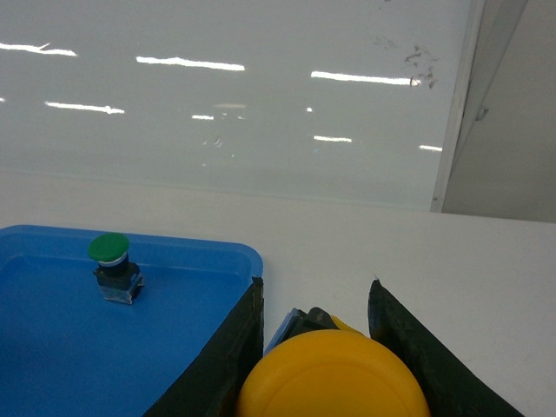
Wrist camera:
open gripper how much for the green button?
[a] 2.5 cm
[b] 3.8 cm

[b]

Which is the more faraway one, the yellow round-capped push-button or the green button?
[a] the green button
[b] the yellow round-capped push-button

[a]

